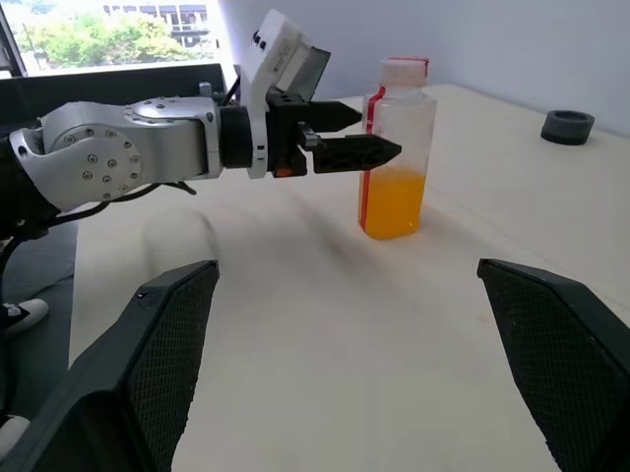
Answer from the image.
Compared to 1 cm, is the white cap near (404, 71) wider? Yes.
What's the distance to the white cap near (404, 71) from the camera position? 29.4 cm.
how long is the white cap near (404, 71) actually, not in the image 3.5 cm.
